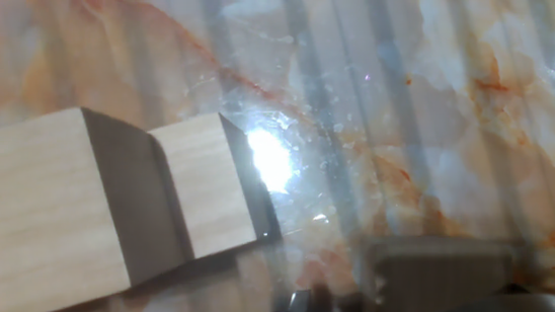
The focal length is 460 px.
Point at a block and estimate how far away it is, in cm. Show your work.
Location: (93, 237)
Opposite edges: (45, 115), (98, 297)
Apparent span = sqrt((98 - 45)^2 + (297 - 115)^2) = 190 px
Real span ≈ 5.7 cm
Distance from the camera = focal length * real span / apparent span = 460 * 5.7 / 190 = 13.8 cm
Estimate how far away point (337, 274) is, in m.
0.253
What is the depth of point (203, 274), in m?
0.252
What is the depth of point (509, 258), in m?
0.253
